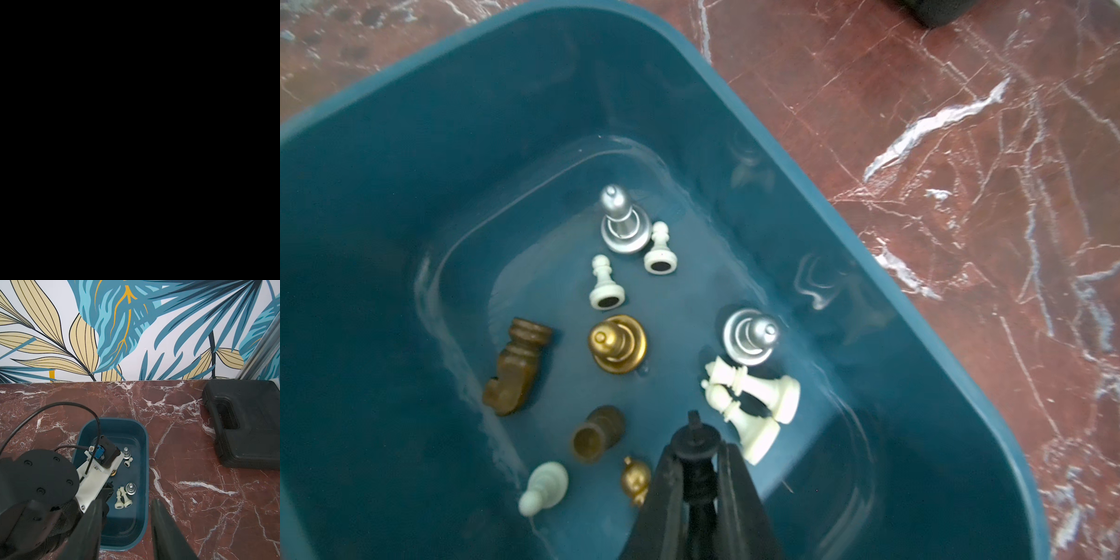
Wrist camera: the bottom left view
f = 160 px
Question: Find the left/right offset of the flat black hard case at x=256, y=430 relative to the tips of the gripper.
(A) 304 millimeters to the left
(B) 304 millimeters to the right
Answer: B

